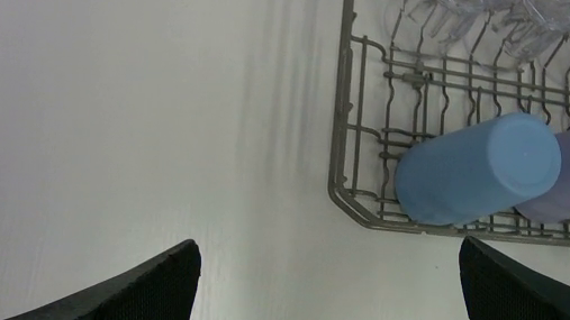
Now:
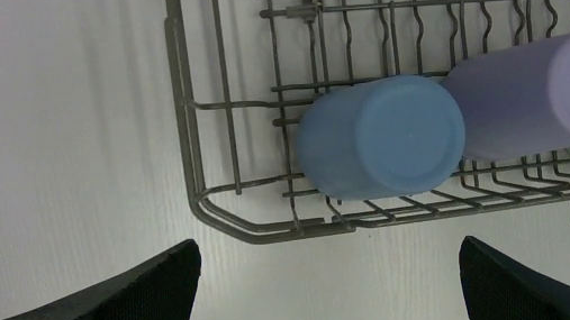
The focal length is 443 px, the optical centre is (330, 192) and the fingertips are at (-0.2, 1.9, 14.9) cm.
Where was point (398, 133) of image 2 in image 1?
[518, 150]
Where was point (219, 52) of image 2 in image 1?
[360, 90]
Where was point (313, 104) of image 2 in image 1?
[411, 148]
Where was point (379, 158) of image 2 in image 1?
[504, 165]
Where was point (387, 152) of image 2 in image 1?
[509, 161]
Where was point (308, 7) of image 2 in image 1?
[420, 76]
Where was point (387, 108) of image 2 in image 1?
[513, 132]
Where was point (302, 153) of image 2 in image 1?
[399, 183]
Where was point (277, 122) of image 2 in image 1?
[382, 155]
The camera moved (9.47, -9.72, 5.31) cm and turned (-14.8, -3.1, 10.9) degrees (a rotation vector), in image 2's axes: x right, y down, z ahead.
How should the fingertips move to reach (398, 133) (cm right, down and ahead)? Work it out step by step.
In image 1: (518, 150)
Lens distortion: small
Without the rotation = (518, 150) rotated by (14.8, 3.1, -10.9) degrees = (538, -15)
Shift in y = -15 − 133 = -148 px
Pixels from centre = -15 − 192 = -207 px
Depth = (focal length × move down − pixels from centre × move ahead) ÷ shift = (443 × (-9.72) − (-207) × 5.31) ÷ (-148) = (-4305.96 − (-1099.17)) ÷ (-148) = -3206.79 ÷ (-148) = 21.7 cm
Right of the camera = (x − centre x) × depth ÷ focal length = (398 − 330) × 21.7 ÷ 443 = 3.3 cm
Down from the camera = (y − centre y) × depth ÷ focal length = (133 − 192) × 21.7 ÷ 443 = -2.9 cm
Offset = (right, down, depth) − fingertips = (3.3, -2.9, 21.7) − (-0.2, 1.9, 14.9) = (3.5, -4.8, 6.8) cm
If I closed now, would that point be between the fingertips? no
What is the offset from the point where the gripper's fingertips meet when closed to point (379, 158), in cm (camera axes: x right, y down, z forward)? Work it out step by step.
In image 1: (504, 165)
Lens distortion: small
Without the rotation = (504, 165) rotated by (14.8, 3.1, -10.9) degrees = (524, 5)
Shift in y = 5 − 158 = -153 px
Pixels from centre = 5 − 192 = -187 px
Depth = (focal length × move down − pixels from centre × move ahead) ÷ shift = (443 × (-9.72) − (-187) × 5.31) ÷ (-153) = (-4305.96 − (-992.97)) ÷ (-153) = -3312.99 ÷ (-153) = 21.7 cm
Right of the camera = (x − centre x) × depth ÷ focal length = (379 − 330) × 21.7 ÷ 443 = 2.4 cm
Down from the camera = (y − centre y) × depth ÷ focal length = (158 − 192) × 21.7 ÷ 443 = -1.7 cm
Offset = (right, down, depth) − fingertips = (2.4, -1.7, 21.7) − (-0.2, 1.9, 14.9) = (2.6, -3.6, 6.8) cm
If I closed now, would that point be between the fingertips? no
